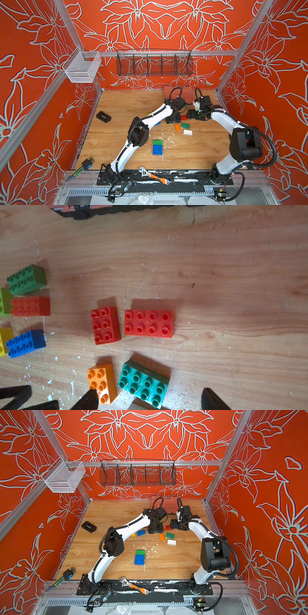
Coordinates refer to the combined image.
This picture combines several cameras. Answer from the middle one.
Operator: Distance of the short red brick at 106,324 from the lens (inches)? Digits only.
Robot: 7.4
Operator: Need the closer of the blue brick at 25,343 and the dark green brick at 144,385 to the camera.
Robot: dark green brick
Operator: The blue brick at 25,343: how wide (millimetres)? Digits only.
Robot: 33
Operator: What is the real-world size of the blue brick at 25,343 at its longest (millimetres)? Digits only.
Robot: 71
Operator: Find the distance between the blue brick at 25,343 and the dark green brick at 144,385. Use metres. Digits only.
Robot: 0.230
